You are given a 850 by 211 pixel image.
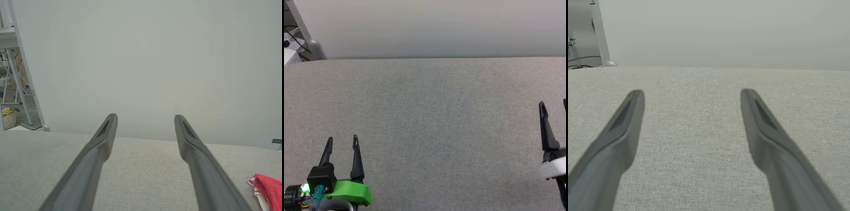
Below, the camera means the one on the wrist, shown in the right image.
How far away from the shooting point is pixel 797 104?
1.182 ft

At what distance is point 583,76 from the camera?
1.440 ft

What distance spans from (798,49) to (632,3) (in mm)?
469

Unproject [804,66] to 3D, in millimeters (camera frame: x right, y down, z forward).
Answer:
(264, -111, 700)

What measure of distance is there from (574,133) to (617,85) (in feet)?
0.40

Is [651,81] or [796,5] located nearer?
[651,81]

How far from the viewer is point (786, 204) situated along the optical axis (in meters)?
0.07

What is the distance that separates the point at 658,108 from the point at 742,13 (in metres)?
0.40

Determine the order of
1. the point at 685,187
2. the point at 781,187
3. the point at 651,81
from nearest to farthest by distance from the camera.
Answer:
1. the point at 781,187
2. the point at 685,187
3. the point at 651,81

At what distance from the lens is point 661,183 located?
24.9 centimetres

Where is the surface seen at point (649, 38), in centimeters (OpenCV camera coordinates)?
(-17.2, -19.5, 68.3)

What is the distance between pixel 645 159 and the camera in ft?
0.89

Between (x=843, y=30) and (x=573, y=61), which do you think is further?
(x=573, y=61)

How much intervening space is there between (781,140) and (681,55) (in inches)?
25.80

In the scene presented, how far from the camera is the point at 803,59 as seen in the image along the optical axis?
684mm

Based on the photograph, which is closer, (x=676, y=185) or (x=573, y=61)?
(x=676, y=185)

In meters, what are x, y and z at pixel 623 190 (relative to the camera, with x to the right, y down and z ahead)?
(-0.085, 0.084, 0.242)

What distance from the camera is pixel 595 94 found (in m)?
0.38

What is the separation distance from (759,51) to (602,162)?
0.66 metres

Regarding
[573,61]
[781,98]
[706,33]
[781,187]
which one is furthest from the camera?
[573,61]

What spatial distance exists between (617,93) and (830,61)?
1.876 ft

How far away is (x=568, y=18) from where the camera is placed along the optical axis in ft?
4.73

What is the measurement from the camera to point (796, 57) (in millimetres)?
683
